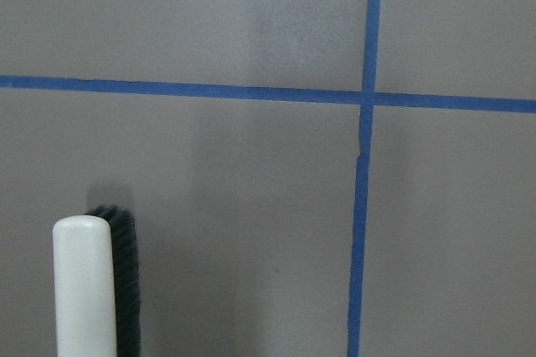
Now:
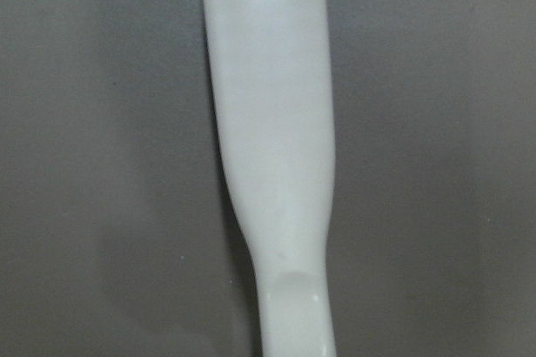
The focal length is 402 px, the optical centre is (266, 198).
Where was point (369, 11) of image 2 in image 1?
[169, 274]
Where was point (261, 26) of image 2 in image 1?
[80, 310]
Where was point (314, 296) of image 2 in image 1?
out of view
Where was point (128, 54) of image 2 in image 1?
[31, 291]
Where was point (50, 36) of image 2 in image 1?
out of view
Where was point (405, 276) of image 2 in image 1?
out of view
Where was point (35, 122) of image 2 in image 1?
out of view
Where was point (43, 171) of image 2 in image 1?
out of view
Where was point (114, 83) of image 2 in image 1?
[22, 306]
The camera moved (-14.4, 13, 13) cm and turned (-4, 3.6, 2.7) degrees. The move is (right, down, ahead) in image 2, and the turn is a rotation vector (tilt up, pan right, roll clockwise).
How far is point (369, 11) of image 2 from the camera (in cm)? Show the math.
Same point in image 1: (169, 274)
Lens distortion: small
Without the rotation = (169, 274) rotated by (4, -3.6, -2.7) degrees = (146, 251)
Shift in y = 251 - 11 = 240 px
Pixels from centre = 251 - 198 = 53 px
Depth = (focal length · move down - pixels from centre · move ahead) / shift = (402 · 13 - 53 · 13) / 240 = (5226 - 689) / 240 = 4537 / 240 = 18.9 cm
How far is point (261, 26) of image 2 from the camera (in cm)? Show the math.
Same point in image 1: (80, 310)
Lens distortion: small
Without the rotation = (80, 310) rotated by (4, -3.6, -2.7) degrees = (57, 293)
Shift in y = 293 - 26 = 267 px
Pixels from centre = 293 - 198 = 95 px
Depth = (focal length · move down - pixels from centre · move ahead) / shift = (402 · 13 - 95 · 13) / 267 = (5226 - 1235) / 267 = 3991 / 267 = 14.9 cm
